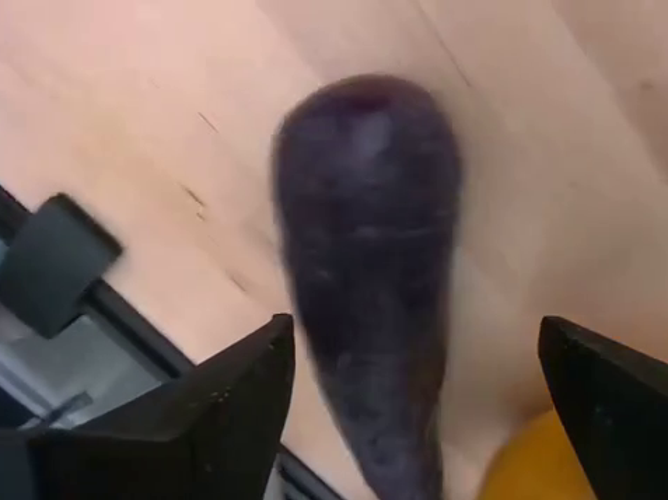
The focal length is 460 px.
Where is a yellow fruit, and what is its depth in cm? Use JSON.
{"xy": [546, 462], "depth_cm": 10.3}
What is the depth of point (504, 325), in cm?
12.3
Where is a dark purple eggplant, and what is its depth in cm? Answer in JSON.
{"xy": [373, 266], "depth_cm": 9.0}
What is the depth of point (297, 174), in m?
0.087
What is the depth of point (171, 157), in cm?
12.1
